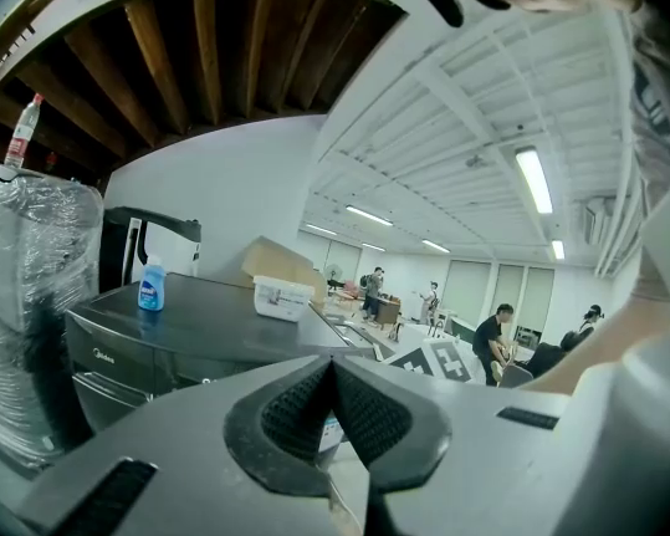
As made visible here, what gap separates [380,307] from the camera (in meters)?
4.56

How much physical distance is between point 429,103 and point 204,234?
222.6cm

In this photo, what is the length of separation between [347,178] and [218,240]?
2405 mm

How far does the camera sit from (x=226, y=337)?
0.30 m

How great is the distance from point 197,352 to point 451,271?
5944mm

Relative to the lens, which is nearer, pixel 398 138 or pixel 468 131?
pixel 468 131

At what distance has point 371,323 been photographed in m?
4.73

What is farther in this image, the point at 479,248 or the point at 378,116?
the point at 479,248

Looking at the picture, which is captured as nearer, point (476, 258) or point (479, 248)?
point (479, 248)

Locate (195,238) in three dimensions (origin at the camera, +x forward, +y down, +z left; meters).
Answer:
(1.058, -0.198, 0.921)

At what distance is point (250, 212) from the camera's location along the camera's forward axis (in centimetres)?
148.7

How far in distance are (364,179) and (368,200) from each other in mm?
1147

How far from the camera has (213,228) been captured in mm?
1346

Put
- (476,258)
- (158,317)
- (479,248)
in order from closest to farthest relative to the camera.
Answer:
(158,317)
(479,248)
(476,258)

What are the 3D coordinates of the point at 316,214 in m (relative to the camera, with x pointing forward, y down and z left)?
(4.831, -1.418, 0.487)

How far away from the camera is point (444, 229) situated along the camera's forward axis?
3923 millimetres

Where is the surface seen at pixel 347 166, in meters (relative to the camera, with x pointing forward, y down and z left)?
(2.398, -1.406, -0.180)

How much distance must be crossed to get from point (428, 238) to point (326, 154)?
3592 mm

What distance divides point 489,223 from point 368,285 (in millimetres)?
3018

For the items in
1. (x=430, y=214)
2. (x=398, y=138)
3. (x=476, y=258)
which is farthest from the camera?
(x=476, y=258)

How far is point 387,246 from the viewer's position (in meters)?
5.26

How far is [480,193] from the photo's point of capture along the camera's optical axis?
7.366 feet

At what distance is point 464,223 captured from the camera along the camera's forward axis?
3.37 m
